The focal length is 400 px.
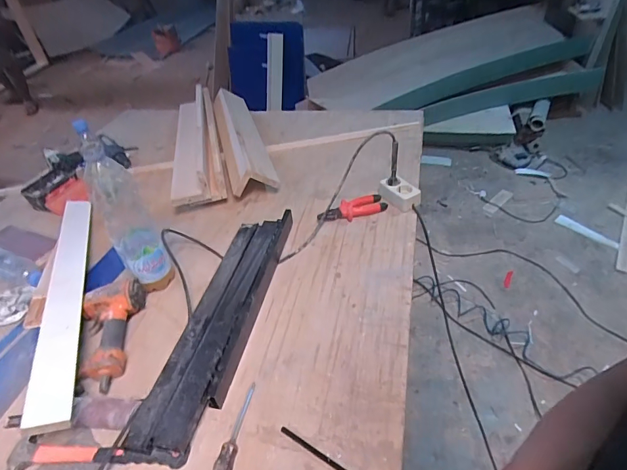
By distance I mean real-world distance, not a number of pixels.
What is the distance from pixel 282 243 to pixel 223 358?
0.317 meters

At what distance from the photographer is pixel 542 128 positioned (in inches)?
93.56

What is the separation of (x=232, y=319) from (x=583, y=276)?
5.451ft

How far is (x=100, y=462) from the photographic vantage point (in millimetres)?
599

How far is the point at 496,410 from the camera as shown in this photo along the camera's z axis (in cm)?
139.2

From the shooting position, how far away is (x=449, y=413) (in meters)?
1.392

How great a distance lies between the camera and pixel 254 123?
1.342m

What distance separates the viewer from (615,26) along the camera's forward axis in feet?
6.962

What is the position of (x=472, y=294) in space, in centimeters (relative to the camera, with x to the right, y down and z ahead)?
(68.2, 25.4, 173.1)

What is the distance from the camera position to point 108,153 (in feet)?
4.263

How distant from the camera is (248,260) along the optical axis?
0.857 meters

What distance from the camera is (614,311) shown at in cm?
161.5

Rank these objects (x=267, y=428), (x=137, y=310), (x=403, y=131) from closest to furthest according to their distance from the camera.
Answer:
(x=267, y=428)
(x=137, y=310)
(x=403, y=131)

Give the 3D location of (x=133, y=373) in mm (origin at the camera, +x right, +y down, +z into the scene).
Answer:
(-320, 247, 719)

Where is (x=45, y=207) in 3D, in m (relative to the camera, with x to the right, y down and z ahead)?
(-0.733, -0.076, 1.100)

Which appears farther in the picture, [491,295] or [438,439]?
[491,295]

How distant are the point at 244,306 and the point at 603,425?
1.832ft

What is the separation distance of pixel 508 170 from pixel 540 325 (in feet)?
3.400

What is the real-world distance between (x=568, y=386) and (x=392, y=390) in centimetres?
111.5

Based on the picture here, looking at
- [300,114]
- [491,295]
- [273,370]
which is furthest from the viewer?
[491,295]

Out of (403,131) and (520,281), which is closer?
(403,131)

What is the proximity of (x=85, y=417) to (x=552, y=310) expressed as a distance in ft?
5.495

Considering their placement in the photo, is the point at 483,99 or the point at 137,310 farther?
the point at 483,99
